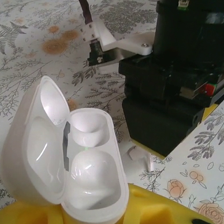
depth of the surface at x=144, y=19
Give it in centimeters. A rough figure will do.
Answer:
approx. 44 centimeters
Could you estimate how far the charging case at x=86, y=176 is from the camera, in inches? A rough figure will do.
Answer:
approx. 3 inches
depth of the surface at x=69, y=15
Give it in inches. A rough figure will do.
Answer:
approx. 18 inches
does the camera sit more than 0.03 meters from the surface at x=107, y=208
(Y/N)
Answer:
Y
